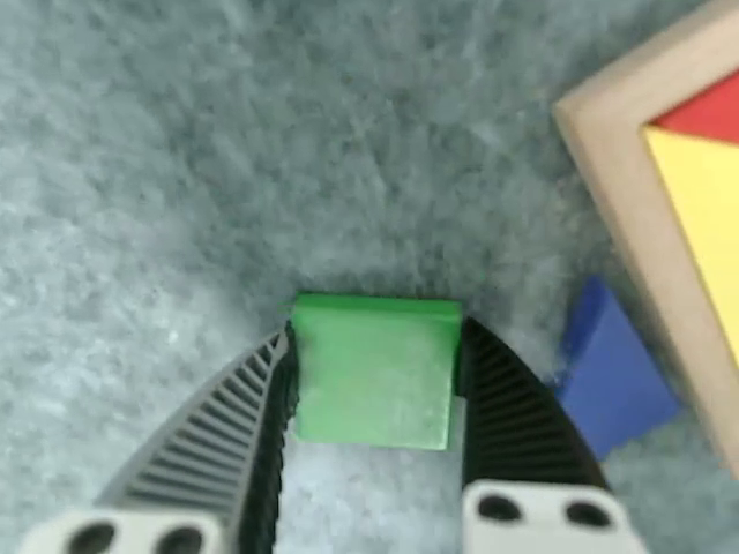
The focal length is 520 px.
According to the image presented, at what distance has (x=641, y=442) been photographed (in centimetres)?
14.0

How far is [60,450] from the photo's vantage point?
0.125 metres

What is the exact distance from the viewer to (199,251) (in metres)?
0.102

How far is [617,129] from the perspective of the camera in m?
0.087

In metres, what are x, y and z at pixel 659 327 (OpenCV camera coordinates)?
(0.062, 0.010, 0.111)

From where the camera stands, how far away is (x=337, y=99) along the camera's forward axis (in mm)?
90

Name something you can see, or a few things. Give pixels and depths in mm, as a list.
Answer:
- dark blue triangle (612, 374): 113 mm
- green square (372, 369): 111 mm

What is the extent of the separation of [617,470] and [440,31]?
0.124 metres

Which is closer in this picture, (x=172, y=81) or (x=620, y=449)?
(x=172, y=81)

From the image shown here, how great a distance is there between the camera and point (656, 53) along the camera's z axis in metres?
0.082

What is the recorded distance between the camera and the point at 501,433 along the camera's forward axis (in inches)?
3.56

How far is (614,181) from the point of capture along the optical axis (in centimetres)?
9.1

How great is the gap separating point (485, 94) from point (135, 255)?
72mm

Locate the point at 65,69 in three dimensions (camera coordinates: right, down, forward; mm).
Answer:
(-49, -34, 85)

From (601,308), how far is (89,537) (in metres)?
0.095

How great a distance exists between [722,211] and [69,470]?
0.153m

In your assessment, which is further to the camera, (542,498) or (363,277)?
(363,277)

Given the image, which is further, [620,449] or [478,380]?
[620,449]
